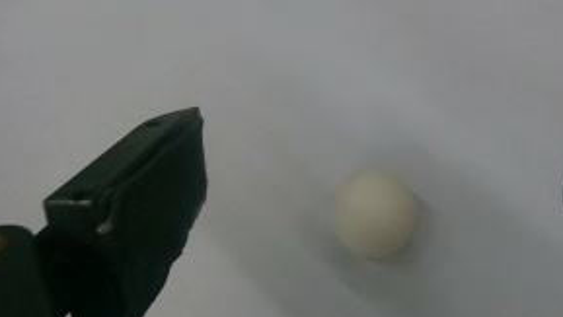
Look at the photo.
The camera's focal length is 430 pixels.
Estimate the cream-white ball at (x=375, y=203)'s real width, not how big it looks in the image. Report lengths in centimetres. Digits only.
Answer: 3.7
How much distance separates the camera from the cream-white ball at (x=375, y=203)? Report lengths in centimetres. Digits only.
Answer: 18.3
